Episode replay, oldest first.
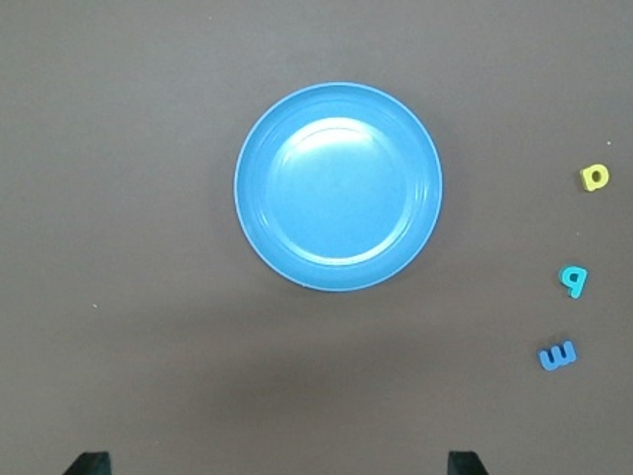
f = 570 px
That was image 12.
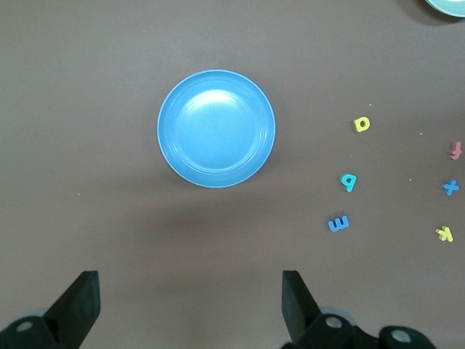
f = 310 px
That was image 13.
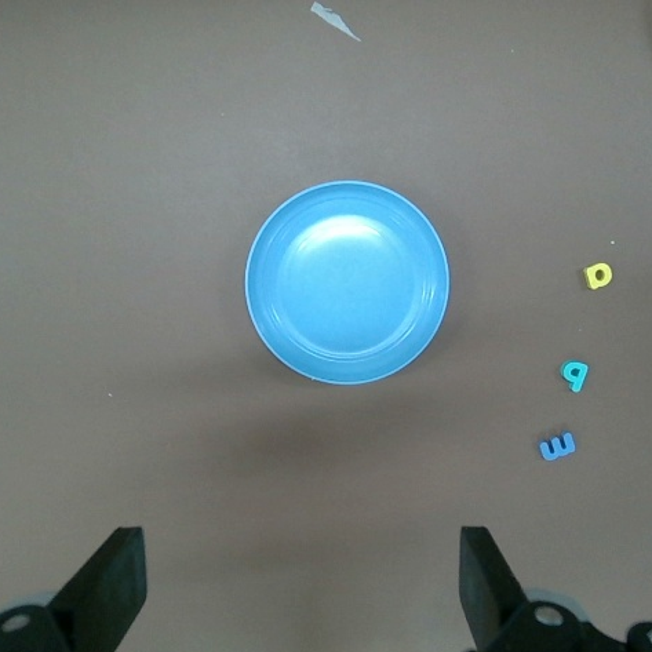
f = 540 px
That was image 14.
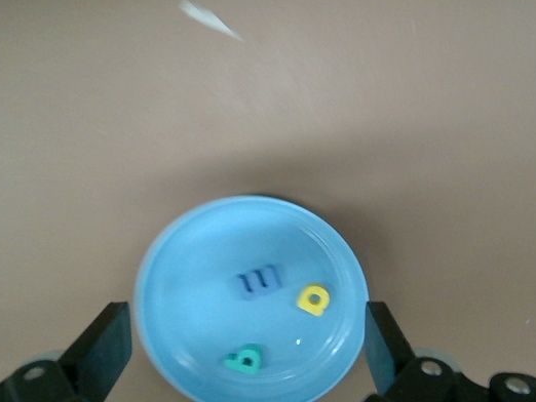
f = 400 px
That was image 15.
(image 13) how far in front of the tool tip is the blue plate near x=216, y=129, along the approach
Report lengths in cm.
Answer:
38.1 centimeters
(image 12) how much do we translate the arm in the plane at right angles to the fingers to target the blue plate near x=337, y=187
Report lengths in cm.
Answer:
right: 2.9 centimeters / up: 8.7 centimeters
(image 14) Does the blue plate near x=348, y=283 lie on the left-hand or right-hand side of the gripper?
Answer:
right
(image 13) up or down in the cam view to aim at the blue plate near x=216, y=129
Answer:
up
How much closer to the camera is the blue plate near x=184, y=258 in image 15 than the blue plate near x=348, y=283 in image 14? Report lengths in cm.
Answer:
18.6 centimeters
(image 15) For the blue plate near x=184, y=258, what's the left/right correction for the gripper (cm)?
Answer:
left: 6.9 centimeters
